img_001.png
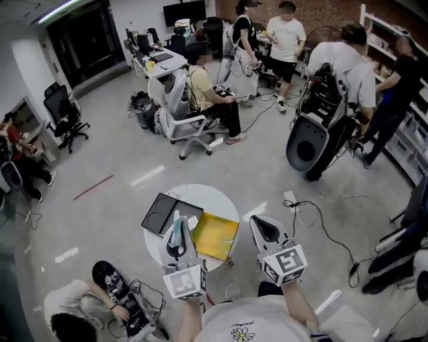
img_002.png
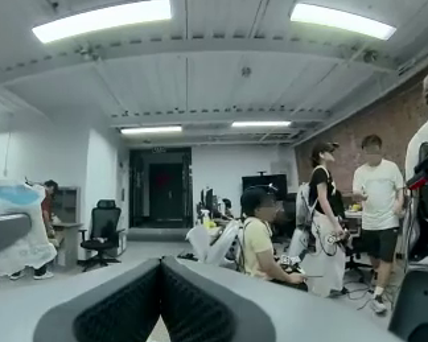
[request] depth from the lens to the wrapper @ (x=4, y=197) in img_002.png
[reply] 0.13 metres
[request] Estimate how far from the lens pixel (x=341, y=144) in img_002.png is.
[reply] 4.01 metres
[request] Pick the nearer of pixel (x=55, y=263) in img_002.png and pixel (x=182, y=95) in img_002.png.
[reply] pixel (x=55, y=263) in img_002.png
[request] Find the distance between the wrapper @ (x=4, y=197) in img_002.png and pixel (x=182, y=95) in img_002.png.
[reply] 3.41 metres
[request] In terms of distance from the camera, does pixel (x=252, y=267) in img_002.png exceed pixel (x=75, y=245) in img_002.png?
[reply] nope
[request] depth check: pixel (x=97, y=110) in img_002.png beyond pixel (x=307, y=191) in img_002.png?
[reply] yep
